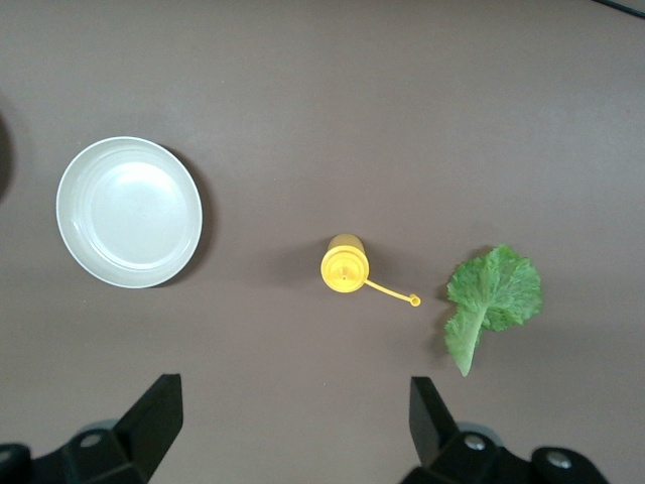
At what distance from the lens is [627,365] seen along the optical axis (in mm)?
520

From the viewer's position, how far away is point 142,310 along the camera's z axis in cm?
55.2

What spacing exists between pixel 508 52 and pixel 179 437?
0.692 meters

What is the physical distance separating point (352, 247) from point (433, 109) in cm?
23.3

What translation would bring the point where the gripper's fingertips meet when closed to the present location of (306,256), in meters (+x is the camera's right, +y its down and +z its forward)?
(-0.014, -0.042, 0.363)

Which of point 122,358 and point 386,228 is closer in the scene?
point 386,228

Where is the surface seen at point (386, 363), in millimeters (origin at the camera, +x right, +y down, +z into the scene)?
(85, 166, 541)

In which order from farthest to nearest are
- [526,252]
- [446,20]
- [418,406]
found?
1. [526,252]
2. [446,20]
3. [418,406]

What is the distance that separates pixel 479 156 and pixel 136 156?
44.6 cm

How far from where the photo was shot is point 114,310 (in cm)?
55.5

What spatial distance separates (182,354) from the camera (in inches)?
21.94

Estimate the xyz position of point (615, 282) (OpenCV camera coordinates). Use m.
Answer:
(0.381, 0.051, 0.507)

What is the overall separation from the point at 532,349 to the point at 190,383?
0.482 metres

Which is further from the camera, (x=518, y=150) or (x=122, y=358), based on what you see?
(x=122, y=358)

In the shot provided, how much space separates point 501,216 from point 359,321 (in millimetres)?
233

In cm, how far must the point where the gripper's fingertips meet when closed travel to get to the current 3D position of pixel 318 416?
43.7

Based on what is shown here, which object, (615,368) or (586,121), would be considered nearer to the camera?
(586,121)

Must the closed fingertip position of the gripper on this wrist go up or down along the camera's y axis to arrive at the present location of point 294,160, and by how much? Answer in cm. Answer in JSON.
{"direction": "up", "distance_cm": 16.8}

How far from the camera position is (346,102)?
496 millimetres

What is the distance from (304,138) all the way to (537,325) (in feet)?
1.305

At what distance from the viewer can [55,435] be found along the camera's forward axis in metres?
0.588

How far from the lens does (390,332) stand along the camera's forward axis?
535mm

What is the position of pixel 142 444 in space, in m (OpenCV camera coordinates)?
(-0.056, 0.061, 0.118)

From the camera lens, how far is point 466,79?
483 millimetres

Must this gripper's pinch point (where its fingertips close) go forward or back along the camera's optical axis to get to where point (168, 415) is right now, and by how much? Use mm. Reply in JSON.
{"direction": "back", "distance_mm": 26}

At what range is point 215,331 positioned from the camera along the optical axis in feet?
1.803

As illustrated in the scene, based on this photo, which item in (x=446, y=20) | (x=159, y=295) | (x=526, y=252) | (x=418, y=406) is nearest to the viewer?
(x=418, y=406)
